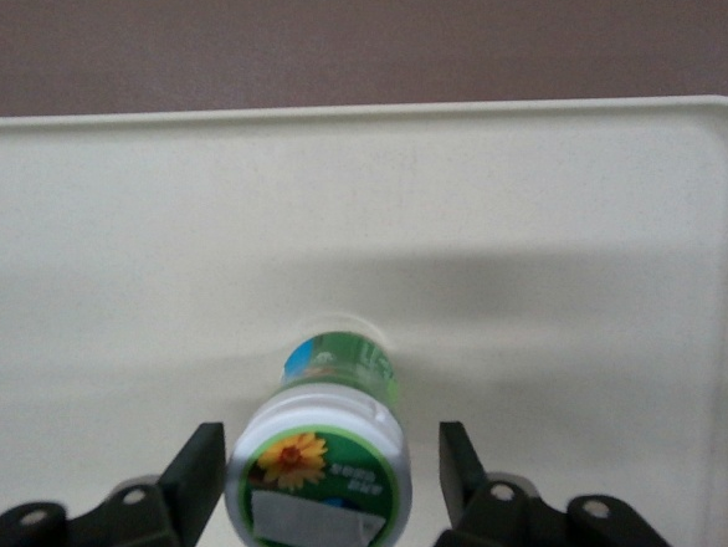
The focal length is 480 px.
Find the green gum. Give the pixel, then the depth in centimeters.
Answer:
[321, 469], 13.1 centimeters

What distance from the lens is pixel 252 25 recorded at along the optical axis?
7.76 inches

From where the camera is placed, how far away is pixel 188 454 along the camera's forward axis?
12.1cm

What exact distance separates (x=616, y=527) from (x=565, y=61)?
6.98 inches

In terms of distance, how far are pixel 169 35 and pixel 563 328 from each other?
8.33 inches

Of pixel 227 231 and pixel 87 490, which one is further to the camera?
pixel 87 490

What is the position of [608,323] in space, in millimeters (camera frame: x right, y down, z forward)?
(109, 22, 213)

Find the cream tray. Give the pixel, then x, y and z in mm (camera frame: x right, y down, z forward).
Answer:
(557,219), at (83, -23, 206)

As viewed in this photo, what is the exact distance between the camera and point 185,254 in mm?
211

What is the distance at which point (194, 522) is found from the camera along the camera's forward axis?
0.385 feet

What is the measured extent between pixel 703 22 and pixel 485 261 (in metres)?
0.131

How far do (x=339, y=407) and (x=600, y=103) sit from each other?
162 millimetres

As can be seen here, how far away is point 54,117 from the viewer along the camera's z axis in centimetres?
19.9

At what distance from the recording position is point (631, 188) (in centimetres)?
20.3

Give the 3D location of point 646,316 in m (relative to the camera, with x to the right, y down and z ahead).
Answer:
(0.126, 0.019, 0.212)

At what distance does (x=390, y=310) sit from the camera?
0.214m

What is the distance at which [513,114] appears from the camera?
0.199 m
